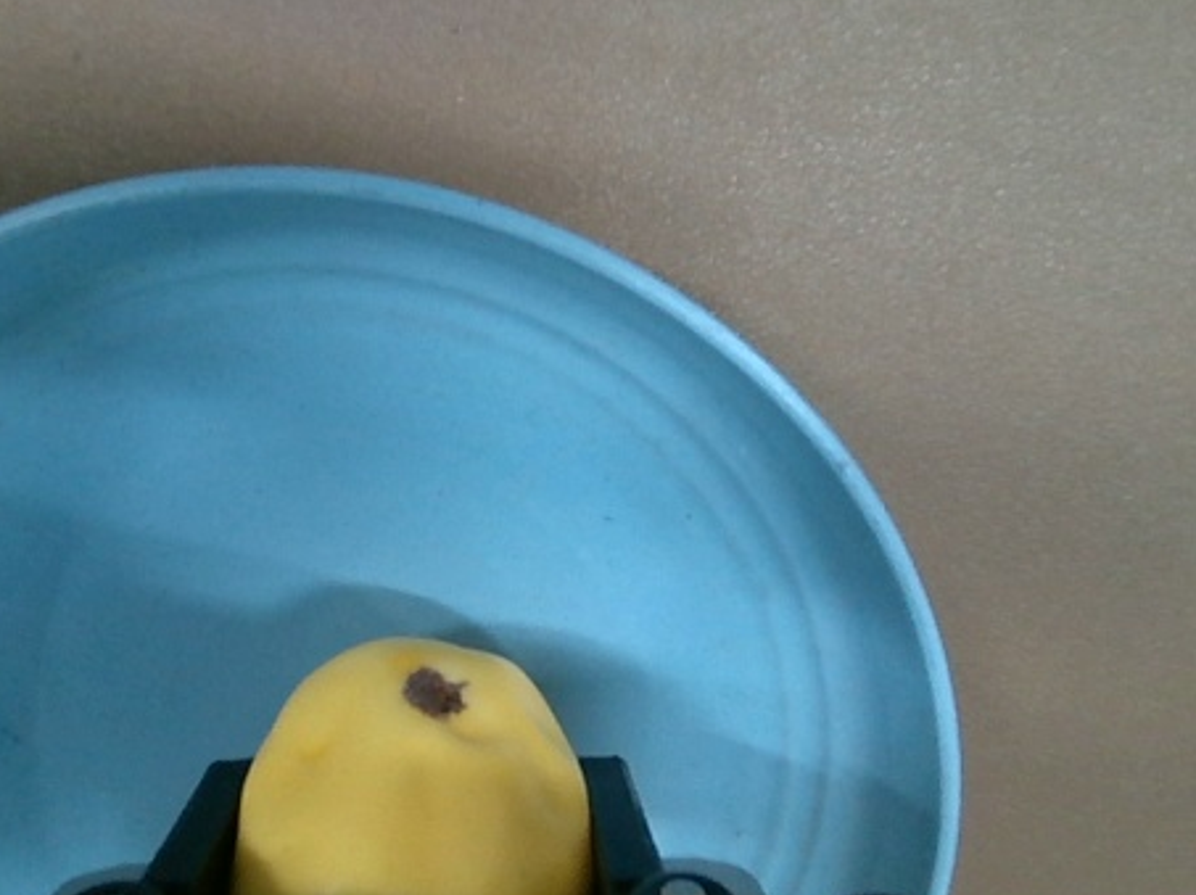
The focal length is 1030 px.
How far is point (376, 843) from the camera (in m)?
0.120
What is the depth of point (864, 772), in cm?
15.4
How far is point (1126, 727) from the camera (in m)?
0.166
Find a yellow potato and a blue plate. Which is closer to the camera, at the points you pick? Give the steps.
Yellow potato: at (405, 843), depth ≈ 12.0 cm
Blue plate: at (299, 407), depth ≈ 15.1 cm
Compare the depths: 12.0 < 15.1
Answer: yellow potato
